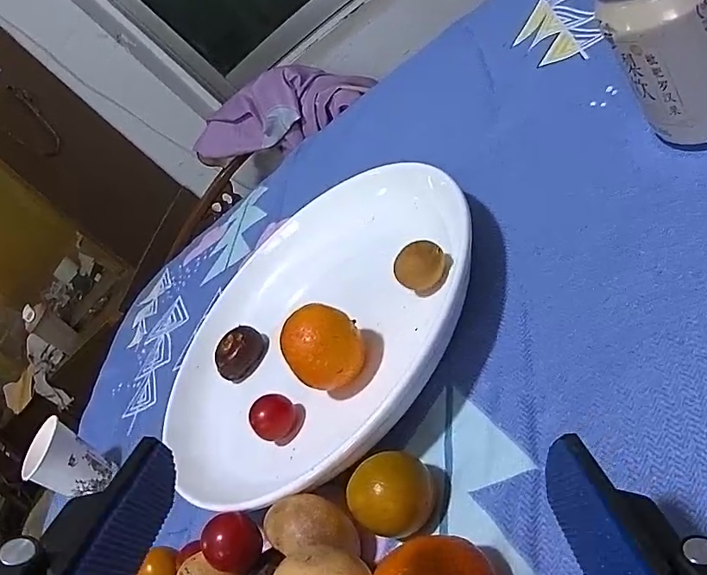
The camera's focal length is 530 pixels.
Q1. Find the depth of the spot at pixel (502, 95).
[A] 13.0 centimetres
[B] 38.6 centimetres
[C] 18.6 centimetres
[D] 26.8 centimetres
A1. B

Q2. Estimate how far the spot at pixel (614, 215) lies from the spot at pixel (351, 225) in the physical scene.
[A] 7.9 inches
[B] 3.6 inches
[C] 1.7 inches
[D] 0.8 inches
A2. A

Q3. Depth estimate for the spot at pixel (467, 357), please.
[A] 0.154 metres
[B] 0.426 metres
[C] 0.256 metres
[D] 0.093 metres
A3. C

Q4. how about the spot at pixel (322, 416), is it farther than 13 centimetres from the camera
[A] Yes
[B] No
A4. A

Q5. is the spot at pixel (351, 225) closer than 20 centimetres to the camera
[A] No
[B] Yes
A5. A

